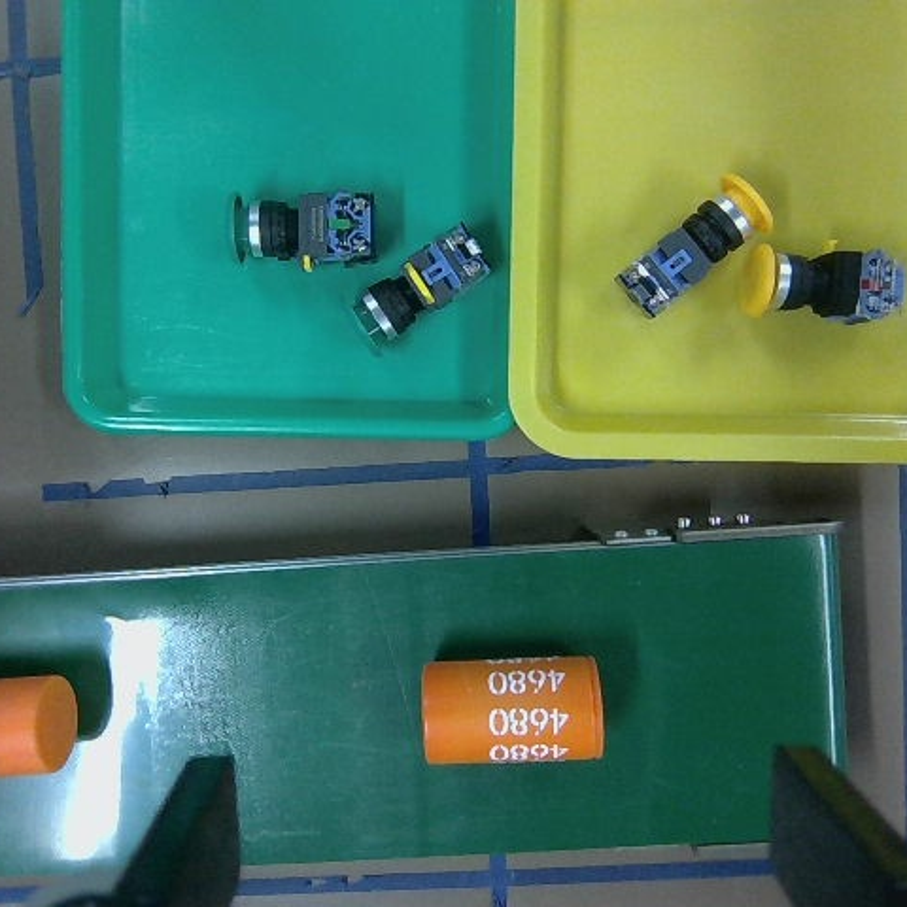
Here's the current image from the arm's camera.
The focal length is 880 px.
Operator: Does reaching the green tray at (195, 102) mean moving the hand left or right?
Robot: left
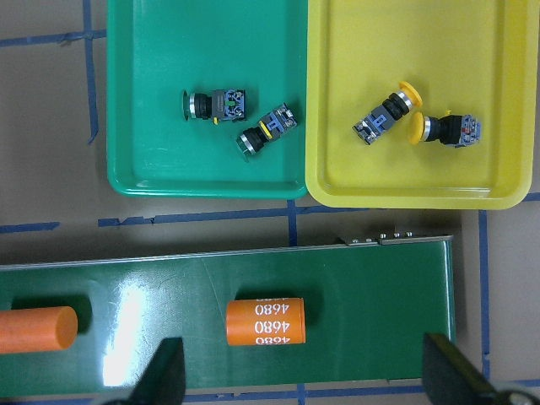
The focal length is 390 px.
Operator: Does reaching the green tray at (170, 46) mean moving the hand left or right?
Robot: left
